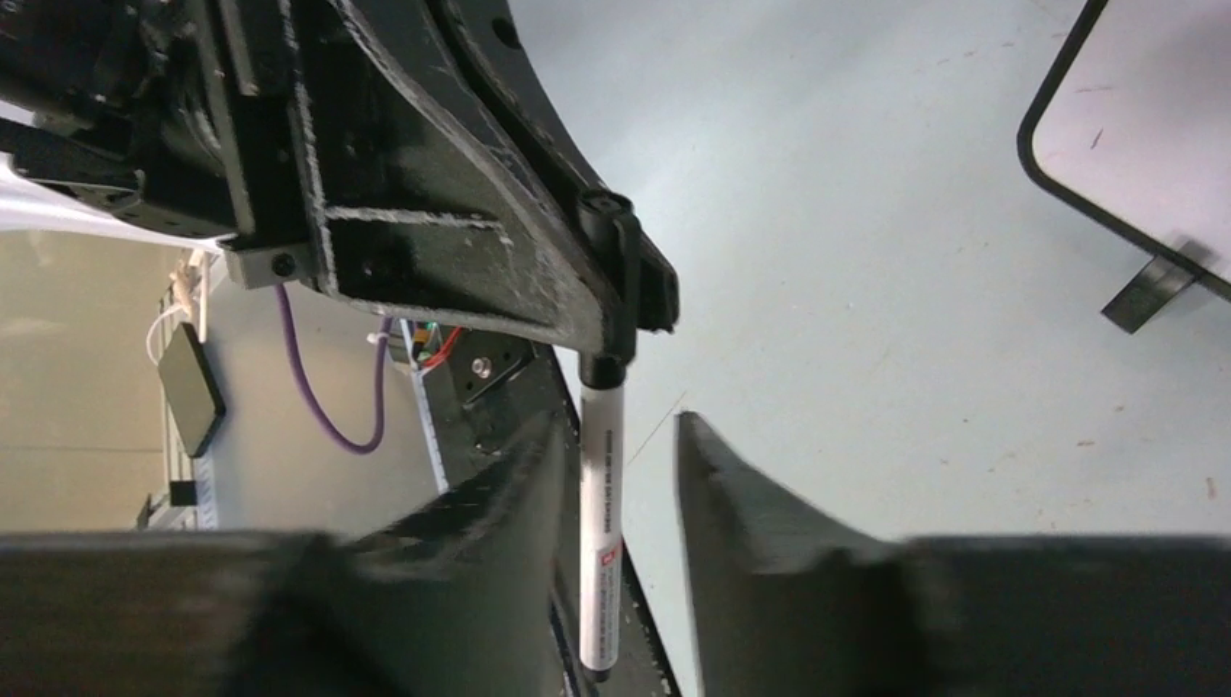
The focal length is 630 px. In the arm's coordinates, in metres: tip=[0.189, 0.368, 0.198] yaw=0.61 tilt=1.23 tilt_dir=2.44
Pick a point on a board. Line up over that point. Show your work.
Board: at (1147, 131)
Spot straight below the gripper: (618, 422)
Gap right in the picture ≈ 0.125 m
Gap up in the picture ≈ 0.103 m
Picture right, in the arm's axes = (cos(yaw), sin(yaw)) = (cos(0.61), sin(0.61)) = (0.820, 0.573)
Picture up, in the arm's axes = (-sin(yaw), cos(yaw)) = (-0.573, 0.820)
Move = gap right × picture right + gap up × picture up = 0.125 × (0.820, 0.573) + 0.103 × (-0.573, 0.820) = (0.043, 0.156) m
Target = tip + move = (0.189, 0.368) + (0.043, 0.156) = (0.232, 0.524) m
Length of the move = √(0.043² + 0.156²) = 0.162 m
Lined up to begin with (within 0.02 m)? 0.162 ≥ 0.02, so no
